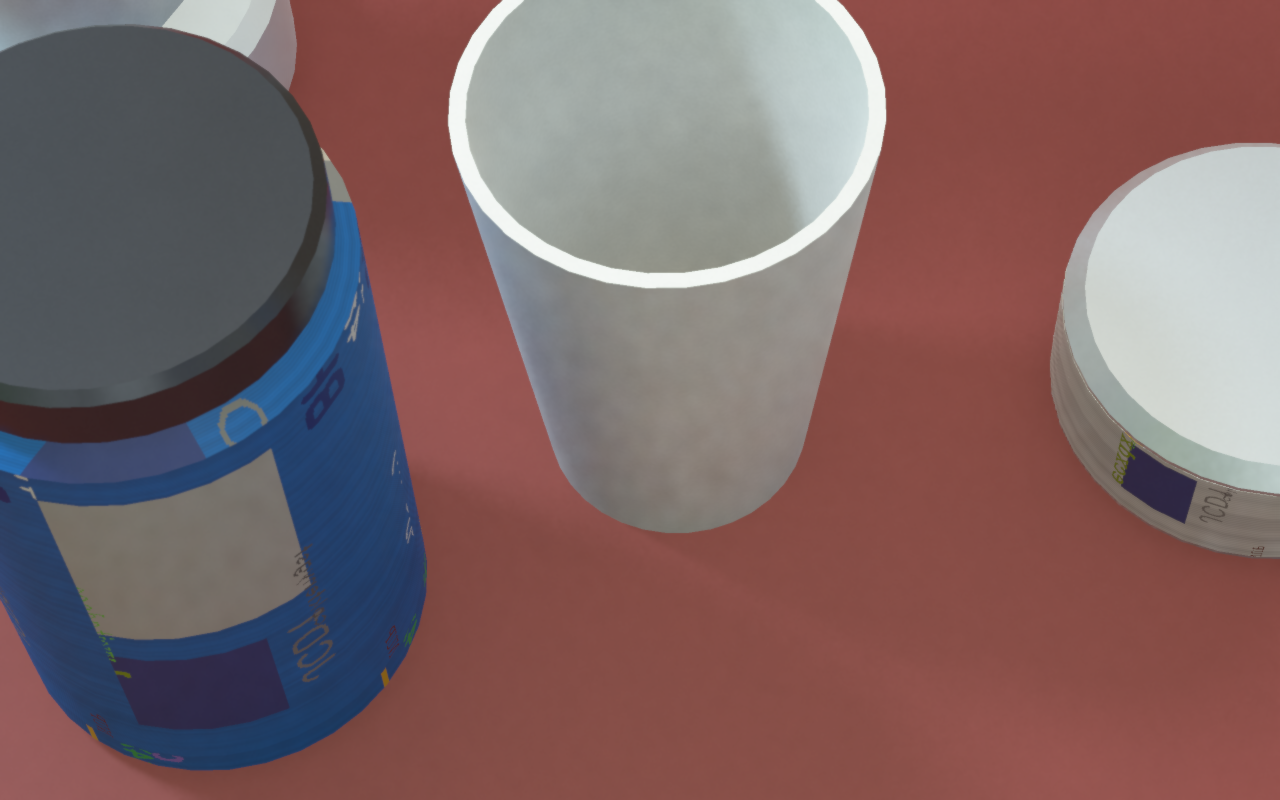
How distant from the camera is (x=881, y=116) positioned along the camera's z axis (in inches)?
18.79

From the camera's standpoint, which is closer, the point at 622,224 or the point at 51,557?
the point at 51,557

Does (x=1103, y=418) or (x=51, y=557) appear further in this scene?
(x=1103, y=418)

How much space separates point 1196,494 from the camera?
533 millimetres

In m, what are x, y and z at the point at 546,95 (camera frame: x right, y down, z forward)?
(-0.018, -0.058, 0.515)

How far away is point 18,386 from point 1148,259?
0.791 ft

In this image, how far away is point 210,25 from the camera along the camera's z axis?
23.16 inches

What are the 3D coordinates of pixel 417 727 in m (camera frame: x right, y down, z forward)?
(-0.044, 0.065, 0.538)

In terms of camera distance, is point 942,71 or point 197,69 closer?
point 197,69

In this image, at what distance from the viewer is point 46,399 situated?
417 mm

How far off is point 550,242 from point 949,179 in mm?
108

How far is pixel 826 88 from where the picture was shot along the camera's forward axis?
19.80 inches

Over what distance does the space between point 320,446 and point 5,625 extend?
0.130 m

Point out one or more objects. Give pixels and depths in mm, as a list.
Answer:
- cup [670,190]: 551 mm

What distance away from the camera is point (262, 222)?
431 mm

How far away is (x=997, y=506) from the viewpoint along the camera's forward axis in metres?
0.560

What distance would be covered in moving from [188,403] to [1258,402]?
220 mm

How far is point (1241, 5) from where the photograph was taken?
0.627 metres
